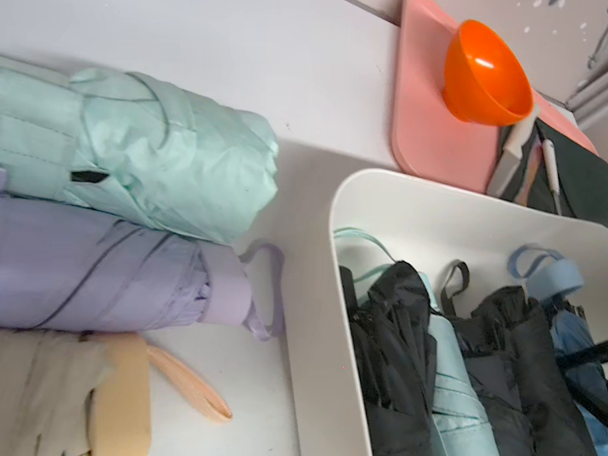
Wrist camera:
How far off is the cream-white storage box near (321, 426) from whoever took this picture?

21.9 cm

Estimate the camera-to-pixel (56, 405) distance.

17.6 cm

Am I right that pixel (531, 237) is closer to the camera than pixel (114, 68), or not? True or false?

False

